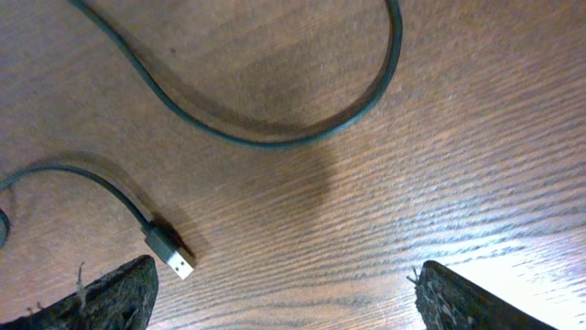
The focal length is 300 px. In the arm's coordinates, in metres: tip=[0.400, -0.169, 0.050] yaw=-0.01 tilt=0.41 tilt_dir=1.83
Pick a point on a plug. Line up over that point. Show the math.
Plug: at (171, 253)
Going straight down, the gripper lands at: (303, 230)
Error right in the picture ~ -0.067 m
Error up in the picture ~ -0.014 m
Picture right, in the arm's axes = (cos(yaw), sin(yaw)) = (cos(-0.01), sin(-0.01)) = (1.000, -0.010)
Picture up, in the arm's axes = (-sin(yaw), cos(yaw)) = (0.010, 1.000)
Move = error right * picture right + error up * picture up = -0.067 * (1.000, -0.010) + (-0.014) * (0.010, 1.000) = (-0.067, -0.013) m
Goal = tip + move = (0.400, -0.169) + (-0.067, -0.013) = (0.333, -0.182) m
Length of the move = sqrt((-0.067)**2 + (-0.013)**2) = 0.068 m
Lined up already (within 0.02 m)? 0.068 >= 0.02, so no
